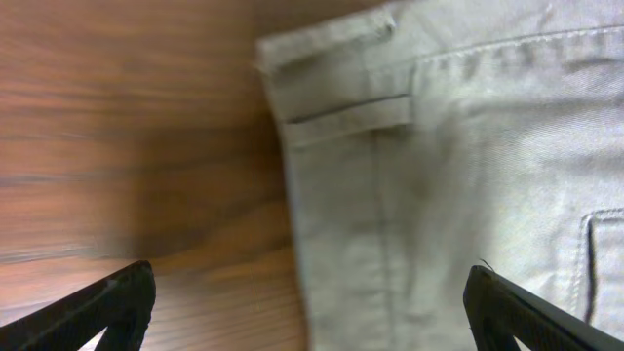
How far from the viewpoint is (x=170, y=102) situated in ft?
0.494

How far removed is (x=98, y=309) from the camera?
0.235 feet

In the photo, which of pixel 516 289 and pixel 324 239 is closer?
pixel 516 289

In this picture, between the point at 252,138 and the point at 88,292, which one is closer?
the point at 88,292

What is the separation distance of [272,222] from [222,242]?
0.087ft

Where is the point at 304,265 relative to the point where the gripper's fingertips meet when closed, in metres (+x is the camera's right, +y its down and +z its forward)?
(-0.002, 0.014, 0.074)

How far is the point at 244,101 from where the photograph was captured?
0.165m

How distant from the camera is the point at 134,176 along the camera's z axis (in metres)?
0.142

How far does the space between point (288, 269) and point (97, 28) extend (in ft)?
0.477

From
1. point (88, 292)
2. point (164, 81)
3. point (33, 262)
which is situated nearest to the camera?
point (88, 292)

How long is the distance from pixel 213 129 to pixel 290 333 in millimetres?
112

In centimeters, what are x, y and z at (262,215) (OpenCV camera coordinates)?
(-2.4, 2.2, 16.3)

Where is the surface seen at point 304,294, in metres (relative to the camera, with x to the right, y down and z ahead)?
(-0.002, 0.064, 0.168)

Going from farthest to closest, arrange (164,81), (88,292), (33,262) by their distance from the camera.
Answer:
(164,81) > (33,262) > (88,292)

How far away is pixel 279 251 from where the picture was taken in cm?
16.5

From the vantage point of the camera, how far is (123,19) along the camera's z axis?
0.478 feet

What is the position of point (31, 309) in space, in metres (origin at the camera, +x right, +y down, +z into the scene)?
(-0.109, 0.053, 0.123)

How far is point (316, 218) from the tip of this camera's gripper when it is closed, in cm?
7.4

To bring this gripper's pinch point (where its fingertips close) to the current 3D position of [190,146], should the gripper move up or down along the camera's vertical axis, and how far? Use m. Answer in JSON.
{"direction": "up", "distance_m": 0.048}

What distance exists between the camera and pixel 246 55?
0.549ft

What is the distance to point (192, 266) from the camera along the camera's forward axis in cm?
14.8

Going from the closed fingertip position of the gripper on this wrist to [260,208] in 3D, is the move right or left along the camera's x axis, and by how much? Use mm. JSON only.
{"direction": "left", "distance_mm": 25}

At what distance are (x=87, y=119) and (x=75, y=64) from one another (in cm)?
2.4

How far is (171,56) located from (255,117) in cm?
5.0

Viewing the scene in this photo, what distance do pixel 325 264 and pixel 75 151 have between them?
0.128m

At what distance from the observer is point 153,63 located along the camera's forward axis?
14.9cm

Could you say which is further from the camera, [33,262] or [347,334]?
[347,334]
